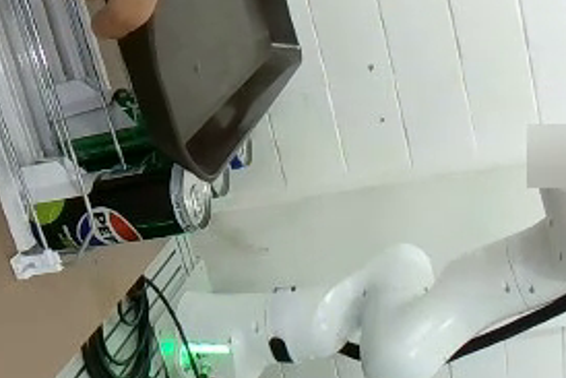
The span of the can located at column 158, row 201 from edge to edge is 5.0 centimeters.
